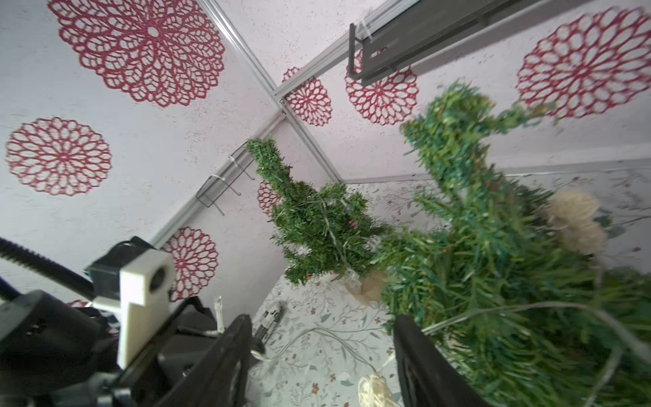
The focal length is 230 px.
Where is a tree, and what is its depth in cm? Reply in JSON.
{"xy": [326, 232], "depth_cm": 39.1}
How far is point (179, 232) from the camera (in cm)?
68.4
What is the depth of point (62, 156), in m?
0.534
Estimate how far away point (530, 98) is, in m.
0.447
